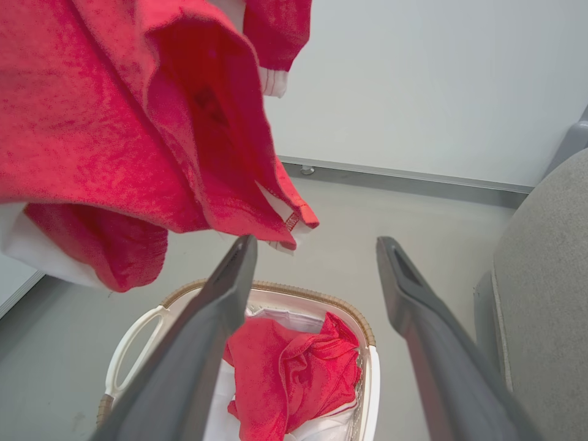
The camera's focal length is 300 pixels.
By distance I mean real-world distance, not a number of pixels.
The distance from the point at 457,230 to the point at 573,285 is 39 centimetres.
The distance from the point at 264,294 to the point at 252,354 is 9 centimetres.
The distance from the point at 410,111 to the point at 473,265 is 32 centimetres.
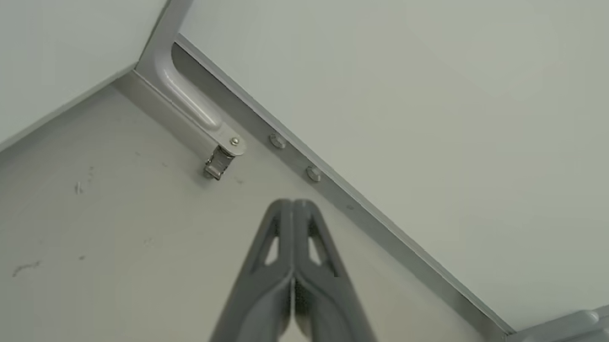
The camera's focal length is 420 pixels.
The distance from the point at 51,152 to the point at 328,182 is 50 centimetres.
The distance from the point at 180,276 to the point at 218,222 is 11 centimetres.
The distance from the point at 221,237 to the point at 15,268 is 26 centimetres.
